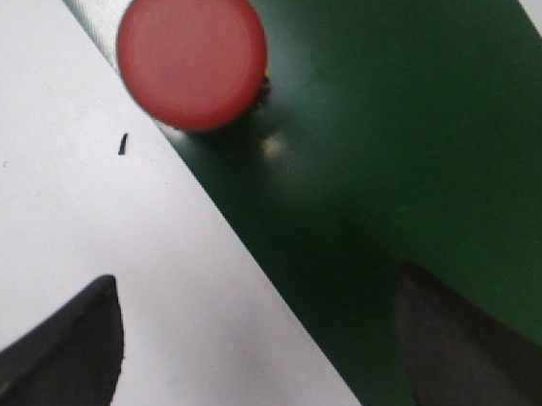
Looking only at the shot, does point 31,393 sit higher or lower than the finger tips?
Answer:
lower
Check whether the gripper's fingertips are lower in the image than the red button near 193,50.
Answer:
yes
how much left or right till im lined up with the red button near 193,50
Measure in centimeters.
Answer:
left by 1.4 centimeters
